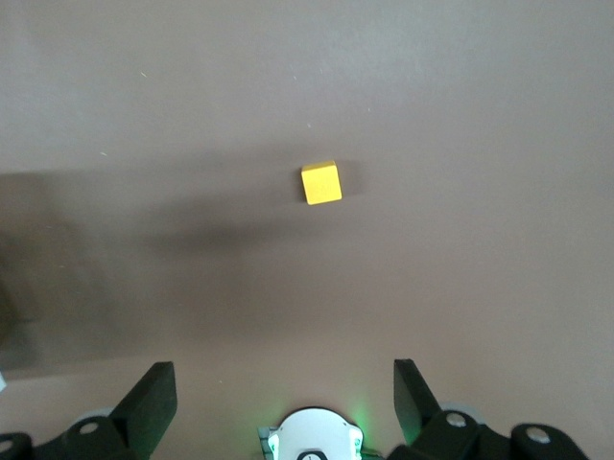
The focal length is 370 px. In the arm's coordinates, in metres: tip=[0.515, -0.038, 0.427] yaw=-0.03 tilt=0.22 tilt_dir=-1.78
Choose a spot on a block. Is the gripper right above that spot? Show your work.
Block: at (320, 176)
Going straight down, the gripper lands at: (309, 184)
Error right in the picture ~ 0.016 m
Error up in the picture ~ 0.012 m
Picture right, in the arm's axes = (cos(yaw), sin(yaw)) = (cos(-0.03), sin(-0.03)) = (1.000, -0.030)
Picture up, in the arm's axes = (-sin(yaw), cos(yaw)) = (0.030, 1.000)
Move = error right * picture right + error up * picture up = 0.016 * (1.000, -0.030) + 0.012 * (0.030, 1.000) = (0.016, 0.012) m
Target = tip + move = (0.515, -0.038) + (0.016, 0.012) = (0.531, -0.026) m
Distance to move = sqrt(0.016**2 + 0.012**2) = 0.02000 m
Lined up (within 0.02 m)? 0.02000 >= 0.02, so no
